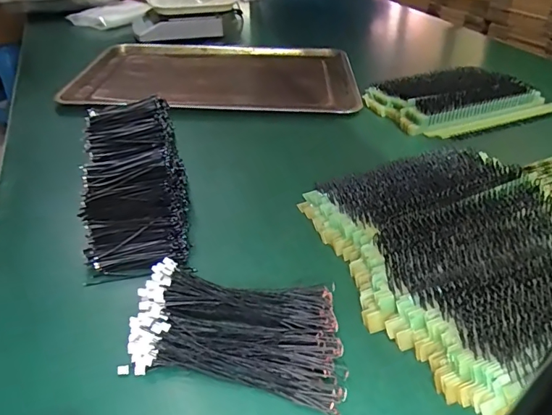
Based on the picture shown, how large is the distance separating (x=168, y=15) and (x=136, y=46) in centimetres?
11.3

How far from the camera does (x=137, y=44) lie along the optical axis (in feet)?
3.774

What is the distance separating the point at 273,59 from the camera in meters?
1.127

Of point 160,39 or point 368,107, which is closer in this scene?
point 368,107

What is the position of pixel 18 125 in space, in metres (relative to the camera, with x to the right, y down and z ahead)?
(-0.451, -0.143, 0.793)

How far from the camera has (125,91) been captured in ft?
2.903

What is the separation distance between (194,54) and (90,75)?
0.262 m

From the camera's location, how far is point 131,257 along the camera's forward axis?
0.502 metres

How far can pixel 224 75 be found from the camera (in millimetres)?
1040

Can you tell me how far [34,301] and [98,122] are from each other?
0.820 ft

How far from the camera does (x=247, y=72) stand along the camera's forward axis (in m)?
1.050

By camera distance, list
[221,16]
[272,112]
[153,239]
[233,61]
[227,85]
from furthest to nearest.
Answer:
[221,16], [233,61], [227,85], [272,112], [153,239]

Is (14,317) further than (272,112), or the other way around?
(272,112)

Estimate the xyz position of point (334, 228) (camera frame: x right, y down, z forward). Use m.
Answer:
(0.071, 0.025, 0.550)

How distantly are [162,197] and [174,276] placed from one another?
0.331ft

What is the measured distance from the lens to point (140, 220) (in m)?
0.502

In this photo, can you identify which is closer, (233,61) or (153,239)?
(153,239)

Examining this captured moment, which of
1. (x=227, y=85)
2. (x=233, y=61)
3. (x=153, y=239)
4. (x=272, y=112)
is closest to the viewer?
(x=153, y=239)

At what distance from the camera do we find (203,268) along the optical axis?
0.506 m

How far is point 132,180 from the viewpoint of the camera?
1.719 ft

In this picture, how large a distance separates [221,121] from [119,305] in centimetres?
43.0

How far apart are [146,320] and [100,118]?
1.056 feet

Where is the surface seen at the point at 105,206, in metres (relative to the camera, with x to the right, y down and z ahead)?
(-0.192, -0.001, 0.508)
